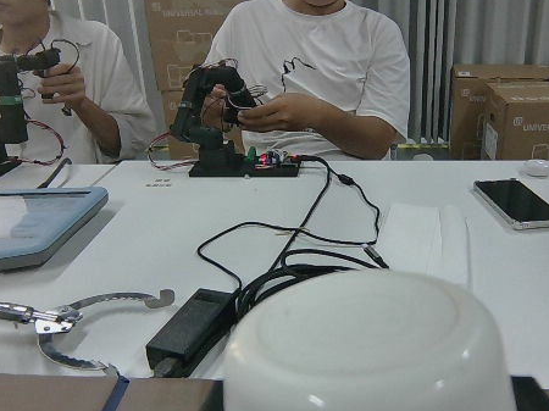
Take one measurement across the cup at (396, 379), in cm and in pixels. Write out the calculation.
Actual size ≈ 6.3 cm
Endpoints: (223, 379), (510, 379)
Apparent size = 510 − 223 = 287 px
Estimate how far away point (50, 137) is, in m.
1.177
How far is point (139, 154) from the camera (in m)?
1.452
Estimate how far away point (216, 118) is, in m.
1.213
